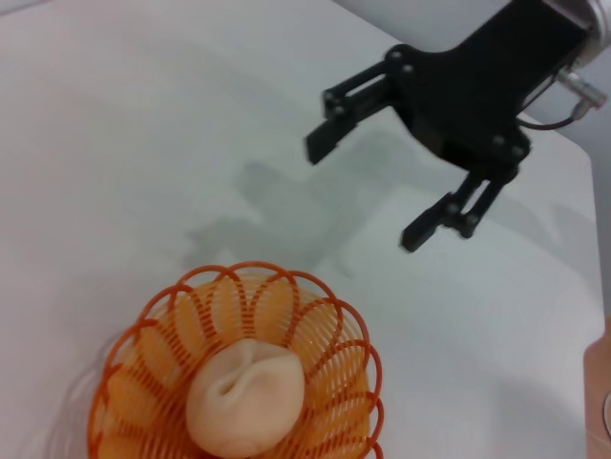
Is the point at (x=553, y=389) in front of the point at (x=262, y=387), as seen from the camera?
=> No.
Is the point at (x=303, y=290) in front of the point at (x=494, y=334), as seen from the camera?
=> Yes.
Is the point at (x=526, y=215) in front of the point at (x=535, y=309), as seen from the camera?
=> No.
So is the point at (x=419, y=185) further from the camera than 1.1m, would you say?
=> No.
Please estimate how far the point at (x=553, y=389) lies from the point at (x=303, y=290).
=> 0.224m.
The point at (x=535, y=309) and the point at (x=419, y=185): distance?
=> 0.156m.
